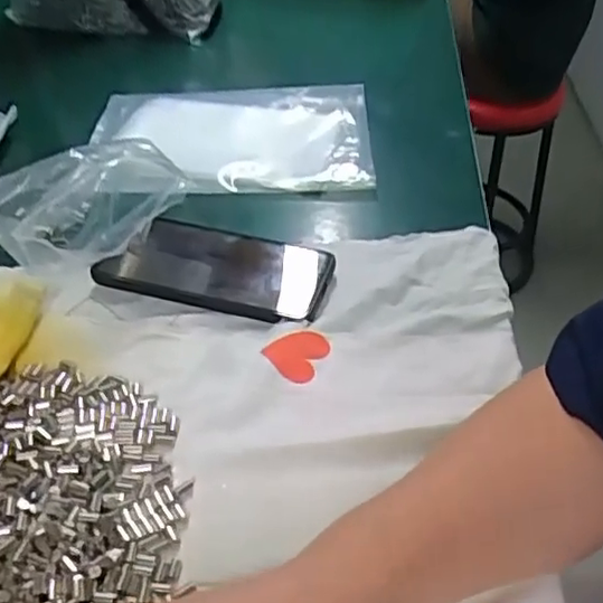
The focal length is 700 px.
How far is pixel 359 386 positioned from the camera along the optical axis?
0.438 metres

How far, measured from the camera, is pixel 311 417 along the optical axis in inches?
16.38

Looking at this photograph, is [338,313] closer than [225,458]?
No

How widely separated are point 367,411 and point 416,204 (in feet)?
0.832

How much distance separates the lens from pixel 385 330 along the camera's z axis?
469mm

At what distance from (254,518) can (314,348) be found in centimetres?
12.9

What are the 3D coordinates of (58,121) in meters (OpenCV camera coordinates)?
(-0.312, -0.228, 0.970)

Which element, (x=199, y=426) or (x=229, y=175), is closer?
(x=199, y=426)

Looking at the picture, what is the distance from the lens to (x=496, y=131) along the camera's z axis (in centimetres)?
142.8

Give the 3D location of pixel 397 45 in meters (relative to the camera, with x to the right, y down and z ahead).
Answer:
(0.141, -0.364, 1.049)

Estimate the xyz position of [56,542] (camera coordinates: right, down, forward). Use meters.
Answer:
(-0.123, 0.121, 0.347)

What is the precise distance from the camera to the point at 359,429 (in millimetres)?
406

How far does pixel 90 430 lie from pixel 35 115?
2.223 feet

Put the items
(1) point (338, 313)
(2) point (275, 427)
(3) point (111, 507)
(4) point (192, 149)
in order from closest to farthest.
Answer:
(3) point (111, 507) < (2) point (275, 427) < (1) point (338, 313) < (4) point (192, 149)

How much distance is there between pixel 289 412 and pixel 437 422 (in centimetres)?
9.0

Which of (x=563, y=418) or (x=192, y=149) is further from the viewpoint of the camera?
(x=192, y=149)

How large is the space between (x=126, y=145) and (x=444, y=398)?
27.8 centimetres

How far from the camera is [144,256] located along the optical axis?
56.0 centimetres

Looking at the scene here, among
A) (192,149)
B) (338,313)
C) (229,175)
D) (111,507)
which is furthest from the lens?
(192,149)

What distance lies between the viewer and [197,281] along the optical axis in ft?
1.844

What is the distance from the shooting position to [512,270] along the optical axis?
5.541 ft

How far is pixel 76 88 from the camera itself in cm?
92.6

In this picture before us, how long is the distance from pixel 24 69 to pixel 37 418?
0.632 m
